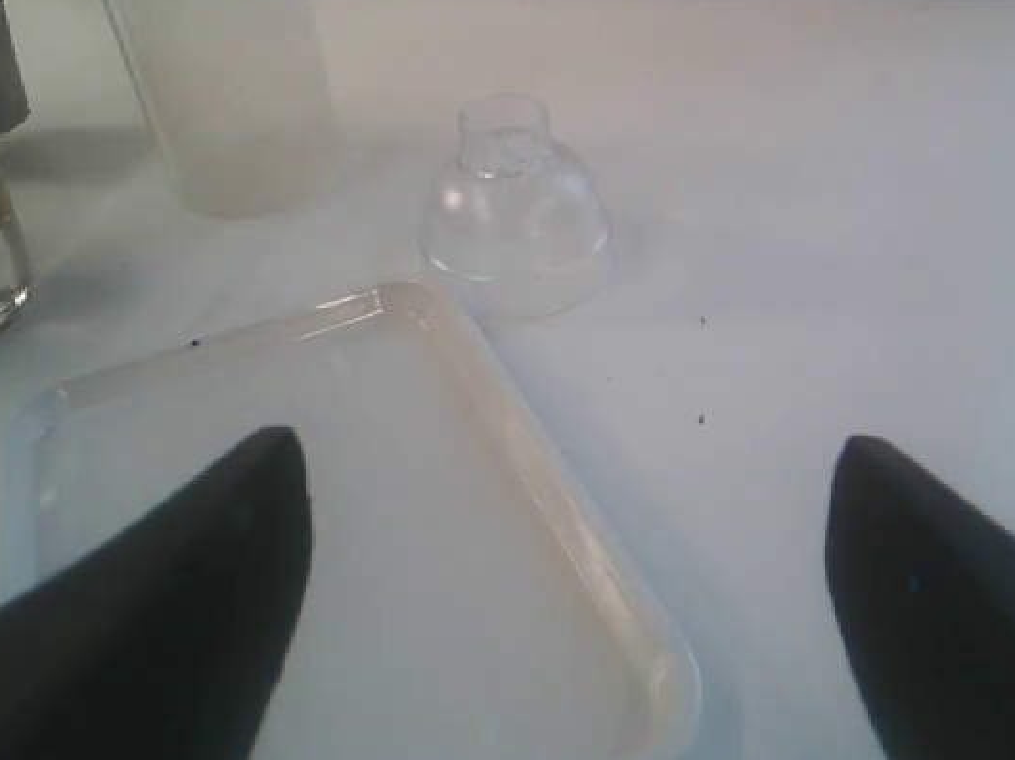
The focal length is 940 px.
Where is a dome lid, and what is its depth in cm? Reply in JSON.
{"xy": [516, 219], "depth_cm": 39.2}
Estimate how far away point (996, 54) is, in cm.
58.4
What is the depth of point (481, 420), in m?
0.35
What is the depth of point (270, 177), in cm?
47.5
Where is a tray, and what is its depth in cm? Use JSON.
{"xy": [588, 556], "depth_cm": 29.6}
